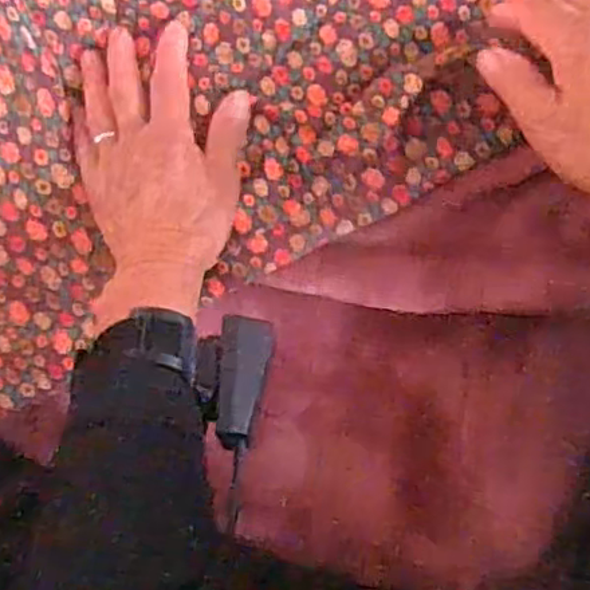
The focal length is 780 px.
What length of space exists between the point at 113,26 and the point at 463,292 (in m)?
0.28

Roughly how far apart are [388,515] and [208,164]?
26.6 centimetres

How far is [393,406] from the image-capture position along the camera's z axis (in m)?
0.53

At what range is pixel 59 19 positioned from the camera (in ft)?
1.61

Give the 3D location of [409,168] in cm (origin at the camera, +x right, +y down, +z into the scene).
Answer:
(7.2, -8.0, 48.6)

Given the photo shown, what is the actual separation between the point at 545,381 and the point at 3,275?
1.163 feet

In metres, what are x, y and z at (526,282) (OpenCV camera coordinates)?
(0.143, -0.008, 0.481)

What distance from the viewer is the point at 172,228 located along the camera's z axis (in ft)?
1.44

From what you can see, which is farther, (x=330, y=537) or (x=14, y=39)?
(x=330, y=537)

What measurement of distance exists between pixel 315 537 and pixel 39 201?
0.29m

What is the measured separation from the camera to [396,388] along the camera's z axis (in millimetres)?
524

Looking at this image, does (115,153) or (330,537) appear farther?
(330,537)

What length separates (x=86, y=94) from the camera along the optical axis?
49.0 cm

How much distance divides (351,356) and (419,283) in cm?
7.1

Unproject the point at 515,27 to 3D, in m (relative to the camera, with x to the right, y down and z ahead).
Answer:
(0.115, -0.139, 0.400)

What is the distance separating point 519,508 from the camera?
1.677 feet

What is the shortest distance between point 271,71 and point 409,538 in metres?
0.32

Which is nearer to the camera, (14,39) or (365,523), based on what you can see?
(14,39)

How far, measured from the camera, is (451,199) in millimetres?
481

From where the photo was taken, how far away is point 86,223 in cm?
49.6

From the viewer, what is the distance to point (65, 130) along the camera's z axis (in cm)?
49.1
